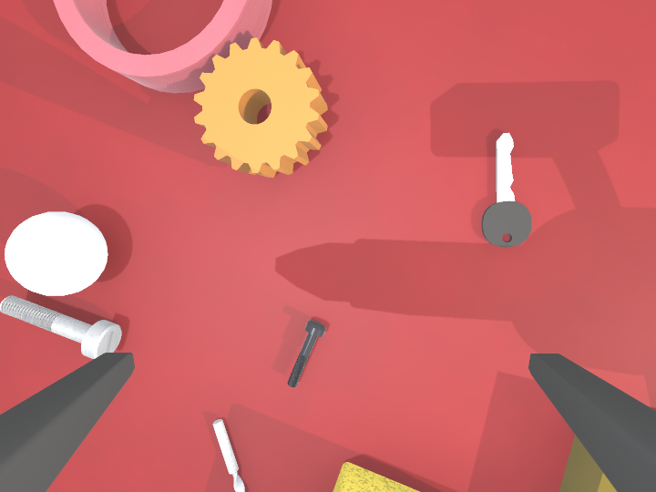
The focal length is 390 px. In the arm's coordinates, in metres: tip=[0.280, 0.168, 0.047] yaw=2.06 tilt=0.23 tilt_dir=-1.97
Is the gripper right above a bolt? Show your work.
Bolt: at (306, 350)
Where the gripper would land: (356, 295)
Offset right in the picture ≈ -0.023 m
Offset up in the picture ≈ -0.025 m
Picture right, in the arm's axes = (cos(yaw), sin(yaw)) = (cos(2.06), sin(2.06)) = (-0.470, 0.883)
Picture up, in the arm's axes = (-sin(yaw), cos(yaw)) = (-0.883, -0.470)
Move = offset right × picture right + offset up × picture up = -0.023 × (-0.470, 0.883) + (-0.025) × (-0.883, -0.470) = (0.033, -0.009) m
New position = tip + move = (0.280, 0.168) + (0.033, -0.009) = (0.313, 0.159) m
Length of the move = √(0.033² + (-0.009)²) = 0.034 m
Lined up (within 0.02 m)? 0.034 ≥ 0.02, so no
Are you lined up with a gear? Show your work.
Gear: at (246, 97)
Where the gripper would land: (356, 295)
Offset right in the picture ≈ -0.046 m
Offset up in the picture ≈ 0.088 m
Picture right, in the arm's axes = (cos(yaw), sin(yaw)) = (cos(2.06), sin(2.06)) = (-0.470, 0.883)
Picture up, in the arm's axes = (-sin(yaw), cos(yaw)) = (-0.883, -0.470)
Move = offset right × picture right + offset up × picture up = -0.046 × (-0.470, 0.883) + 0.088 × (-0.883, -0.470) = (-0.056, -0.082) m
New position = tip + move = (0.280, 0.168) + (-0.056, -0.082) = (0.224, 0.086) m
Length of the move = √((-0.056)² + (-0.082)²) = 0.099 m
Lined up (within 0.02 m)? 0.099 ≥ 0.02, so no
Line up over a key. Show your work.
Key: at (506, 205)
Where the gripper would land: (356, 295)
Offset right in the picture ≈ 0.065 m
Offset up in the picture ≈ 0.043 m
Picture right, in the arm's axes = (cos(yaw), sin(yaw)) = (cos(2.06), sin(2.06)) = (-0.470, 0.883)
Picture up, in the arm's axes = (-sin(yaw), cos(yaw)) = (-0.883, -0.470)
Move = offset right × picture right + offset up × picture up = 0.065 × (-0.470, 0.883) + 0.043 × (-0.883, -0.470) = (-0.069, 0.037) m
New position = tip + move = (0.280, 0.168) + (-0.069, 0.037) = (0.211, 0.205) m
Length of the move = √((-0.069)² + 0.037²) = 0.078 m
Lined up already (within 0.02 m)? 0.078 ≥ 0.02, so no
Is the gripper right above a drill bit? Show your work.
Drill bit: at (228, 454)
Where the gripper would land: (356, 295)
Offset right in the picture ≈ -0.063 m
Offset up in the picture ≈ -0.083 m
Picture right, in the arm's axes = (cos(yaw), sin(yaw)) = (cos(2.06), sin(2.06)) = (-0.470, 0.883)
Picture up, in the arm's axes = (-sin(yaw), cos(yaw)) = (-0.883, -0.470)
Move = offset right × picture right + offset up × picture up = -0.063 × (-0.470, 0.883) + (-0.083) × (-0.883, -0.470) = (0.103, -0.017) m
New position = tip + move = (0.280, 0.168) + (0.103, -0.017) = (0.383, 0.151) m
Length of the move = √(0.103² + (-0.017)²) = 0.104 m
Lined up (within 0.02 m)? 0.104 ≥ 0.02, so no
